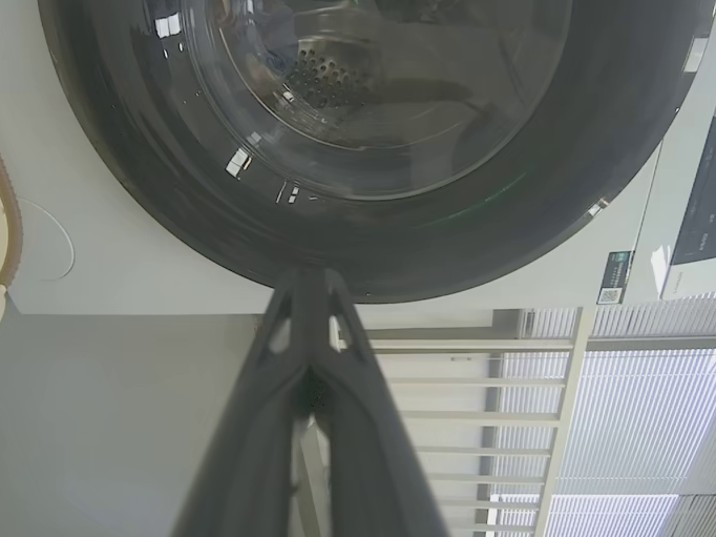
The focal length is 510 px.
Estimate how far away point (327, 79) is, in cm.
45.6
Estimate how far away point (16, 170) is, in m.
0.49
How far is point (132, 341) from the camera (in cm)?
91.5
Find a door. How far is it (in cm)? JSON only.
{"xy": [376, 245], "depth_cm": 45.7}
